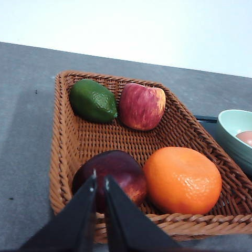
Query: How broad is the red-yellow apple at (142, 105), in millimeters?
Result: 69 millimeters.
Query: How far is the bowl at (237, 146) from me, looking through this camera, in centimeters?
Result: 31.8 centimeters.
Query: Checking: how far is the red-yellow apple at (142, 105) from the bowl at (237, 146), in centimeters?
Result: 13.6 centimeters.
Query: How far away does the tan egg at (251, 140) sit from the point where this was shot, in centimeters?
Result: 38.8 centimeters.
